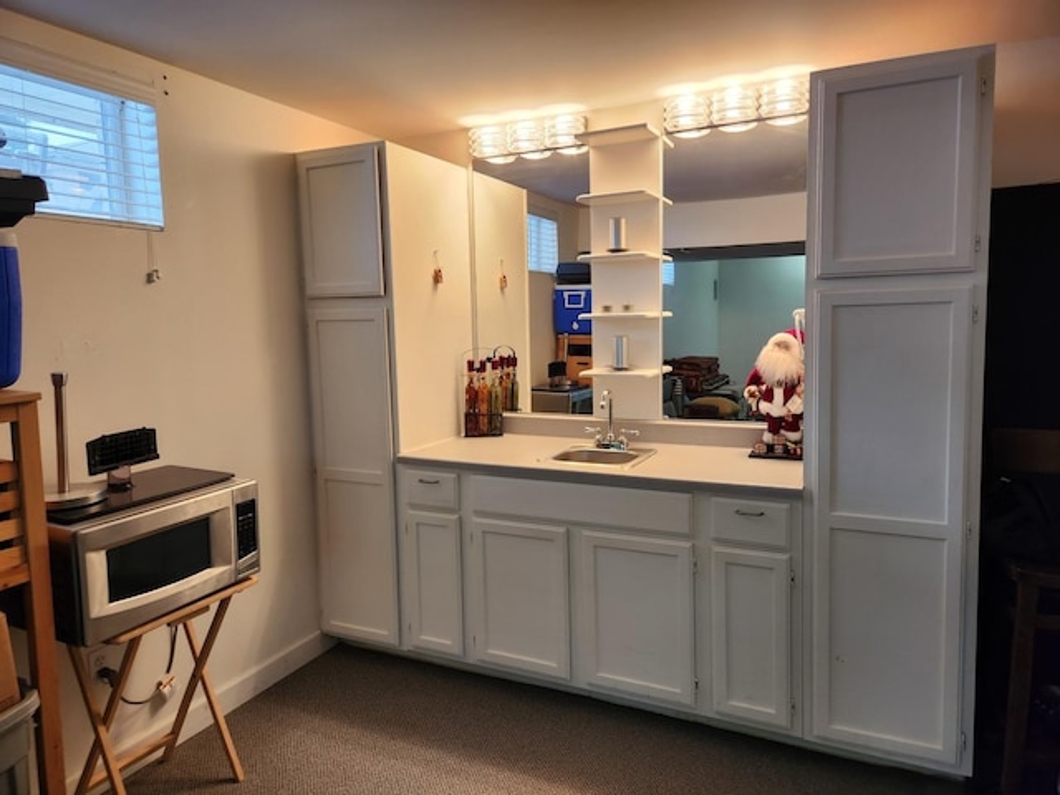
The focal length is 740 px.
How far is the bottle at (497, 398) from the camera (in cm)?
337.9
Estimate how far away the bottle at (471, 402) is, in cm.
337.3
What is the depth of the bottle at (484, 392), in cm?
336.0
